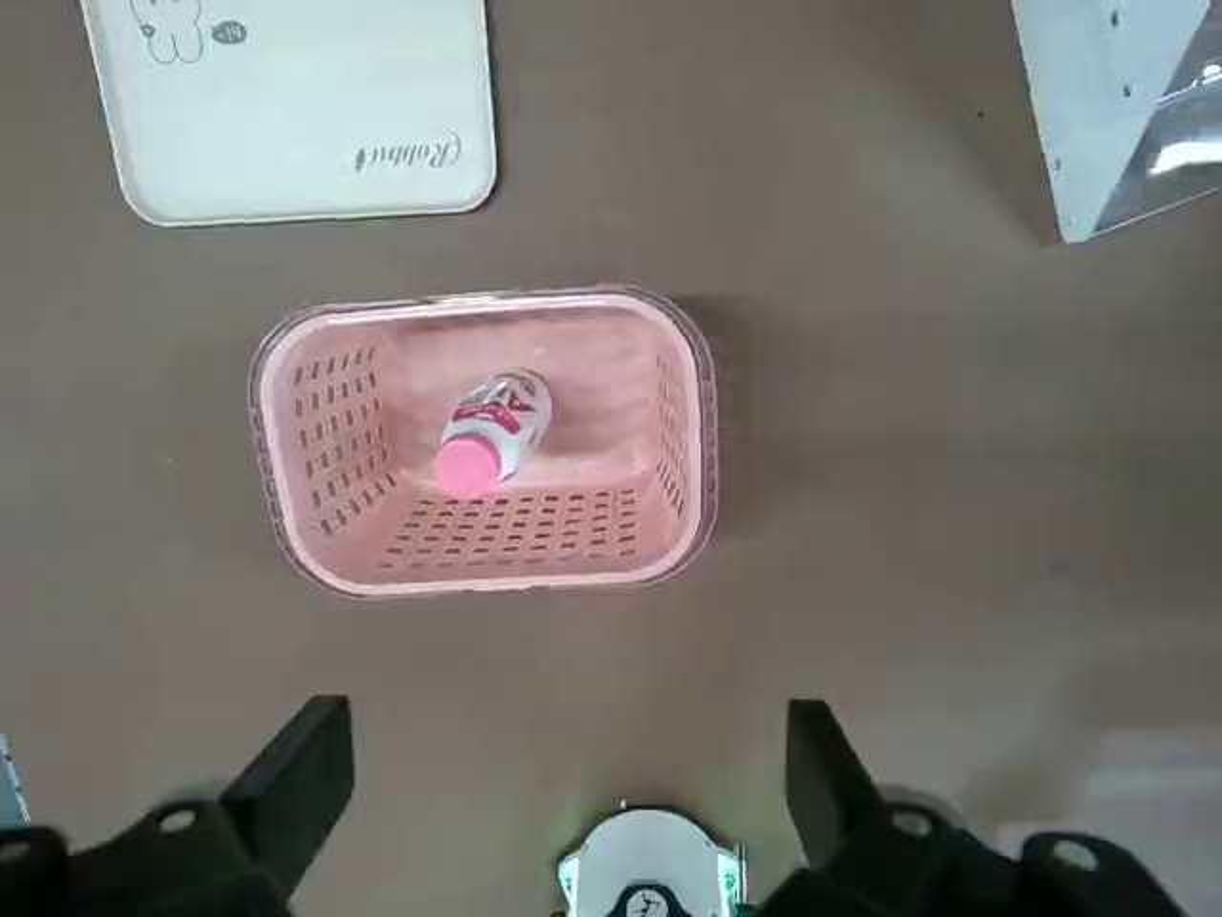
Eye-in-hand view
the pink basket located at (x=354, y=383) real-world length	29.7cm
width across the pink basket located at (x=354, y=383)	19.8cm
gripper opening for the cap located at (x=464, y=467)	4.0cm
